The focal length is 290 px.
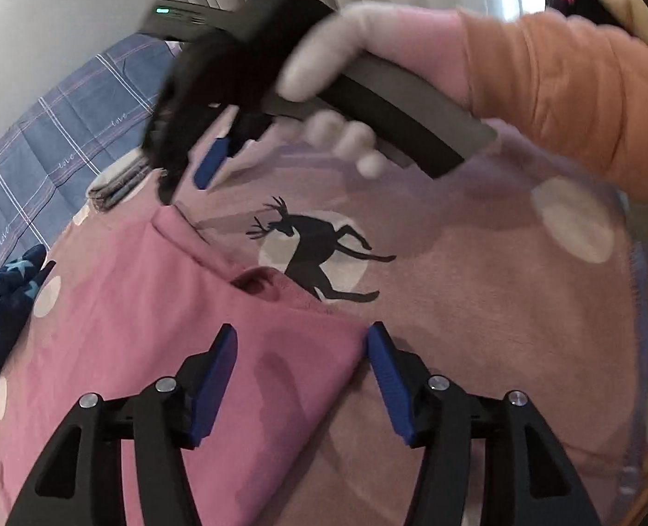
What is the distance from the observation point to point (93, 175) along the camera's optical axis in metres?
0.675

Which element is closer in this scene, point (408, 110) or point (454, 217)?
point (408, 110)

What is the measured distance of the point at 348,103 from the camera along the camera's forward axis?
0.396 feet

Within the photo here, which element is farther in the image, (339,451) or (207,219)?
(207,219)

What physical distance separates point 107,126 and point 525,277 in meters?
1.164

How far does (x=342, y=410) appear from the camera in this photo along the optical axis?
110 millimetres

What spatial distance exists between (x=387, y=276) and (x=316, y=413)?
77mm

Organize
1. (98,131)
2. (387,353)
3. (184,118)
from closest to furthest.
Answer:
(387,353) → (184,118) → (98,131)

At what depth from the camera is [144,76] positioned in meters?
0.783

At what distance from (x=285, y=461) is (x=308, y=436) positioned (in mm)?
15

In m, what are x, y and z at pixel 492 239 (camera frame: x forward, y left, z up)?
(0.139, -0.094, 0.013)

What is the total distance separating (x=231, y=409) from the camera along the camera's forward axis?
0.379ft

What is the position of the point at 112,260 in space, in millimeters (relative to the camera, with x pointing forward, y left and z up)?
(219, 202, 1)

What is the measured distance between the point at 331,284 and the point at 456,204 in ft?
0.300

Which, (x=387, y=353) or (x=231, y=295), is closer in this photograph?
(x=387, y=353)

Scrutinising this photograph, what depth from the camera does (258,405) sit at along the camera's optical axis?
0.376 ft

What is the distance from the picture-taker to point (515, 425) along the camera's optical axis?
0.171 ft

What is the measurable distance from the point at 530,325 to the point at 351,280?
9.7cm

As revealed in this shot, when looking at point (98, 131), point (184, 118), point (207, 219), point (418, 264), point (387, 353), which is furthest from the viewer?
point (98, 131)

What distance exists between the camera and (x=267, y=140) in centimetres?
25.2

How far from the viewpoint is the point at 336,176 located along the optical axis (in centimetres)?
20.1

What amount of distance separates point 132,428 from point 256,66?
155 mm

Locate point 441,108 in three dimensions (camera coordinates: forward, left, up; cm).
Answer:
(10.8, -5.5, 7.0)
